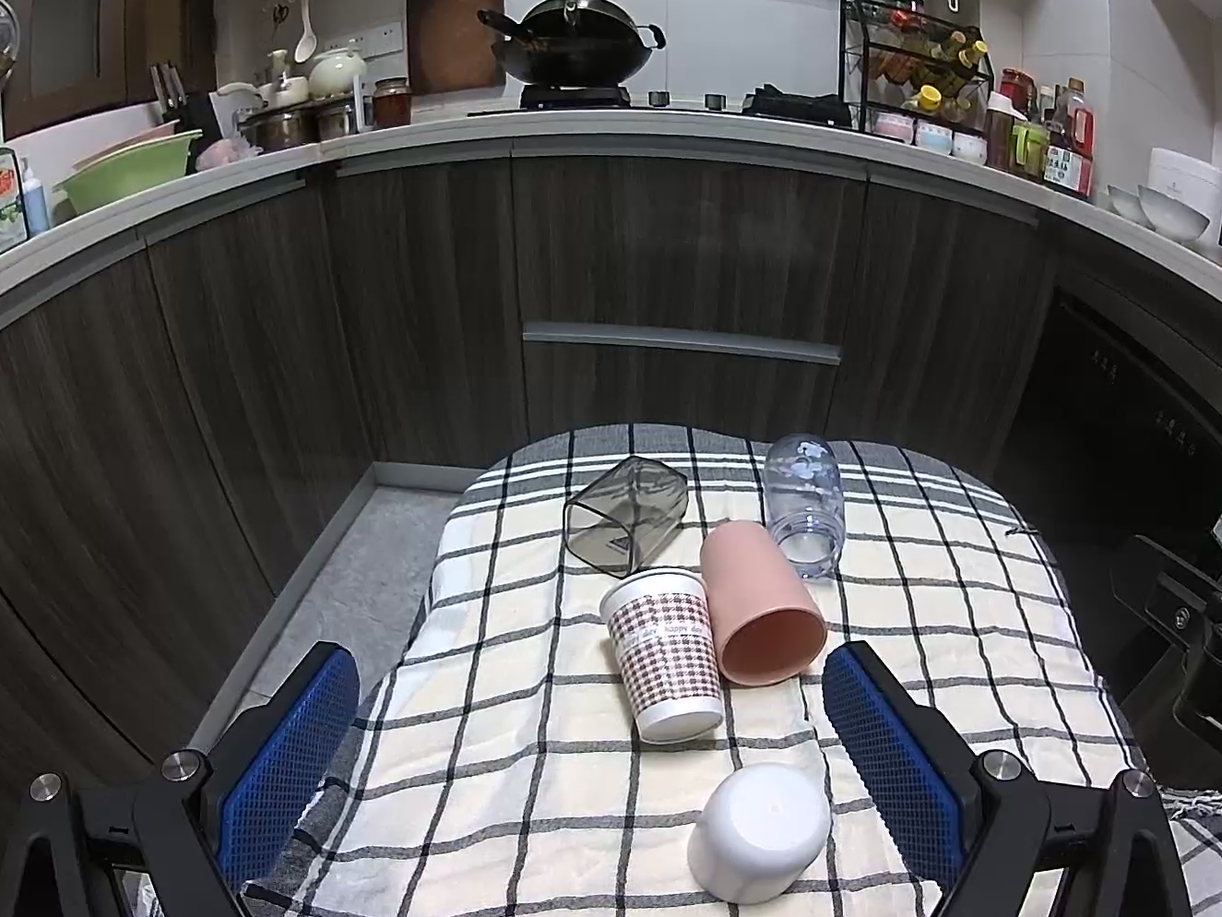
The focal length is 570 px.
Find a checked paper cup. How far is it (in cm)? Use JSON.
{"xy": [667, 654], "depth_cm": 31.4}
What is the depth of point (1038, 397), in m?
0.813
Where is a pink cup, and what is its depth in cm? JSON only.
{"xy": [759, 603], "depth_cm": 32.8}
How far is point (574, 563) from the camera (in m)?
0.452
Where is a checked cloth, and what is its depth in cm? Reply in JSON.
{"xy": [505, 903], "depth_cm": 23.9}
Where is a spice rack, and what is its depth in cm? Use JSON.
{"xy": [920, 68], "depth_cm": 87.2}
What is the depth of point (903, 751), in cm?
7.4
